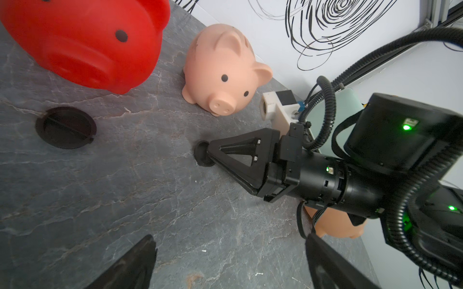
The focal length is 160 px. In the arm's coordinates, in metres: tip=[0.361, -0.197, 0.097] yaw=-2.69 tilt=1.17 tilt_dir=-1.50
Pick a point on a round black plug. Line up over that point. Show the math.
Round black plug: pixel (66, 128)
Spot straight below the gripper: (165, 243)
Offset right in the picture ≈ -0.102 m
Offset up in the picture ≈ 0.075 m
Picture right, in the arm's axes = (cos(yaw), sin(yaw)) = (cos(-2.69), sin(-2.69)) = (-0.900, -0.436)
Picture up, in the arm's axes = (-sin(yaw), cos(yaw)) = (0.436, -0.900)
Move = offset right * picture right + offset up * picture up = -0.102 * (-0.900, -0.436) + 0.075 * (0.436, -0.900) = (0.124, -0.023) m
Target = tip + move = (0.361, -0.197) + (0.124, -0.023) = (0.485, -0.220) m
Distance to move = sqrt(0.124^2 + (-0.023)^2) = 0.126 m
Lined up before the move (within 0.02 m)? 0.126 >= 0.02, so no
